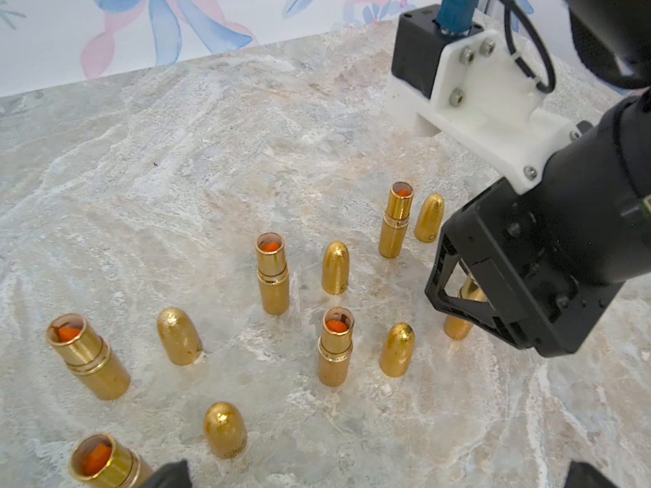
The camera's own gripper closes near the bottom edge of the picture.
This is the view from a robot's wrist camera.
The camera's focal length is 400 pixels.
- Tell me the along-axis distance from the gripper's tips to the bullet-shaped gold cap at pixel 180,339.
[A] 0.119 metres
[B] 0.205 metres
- A
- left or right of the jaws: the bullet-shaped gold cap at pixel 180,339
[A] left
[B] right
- A
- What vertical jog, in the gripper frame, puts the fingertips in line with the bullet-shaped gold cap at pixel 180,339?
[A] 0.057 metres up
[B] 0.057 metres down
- B
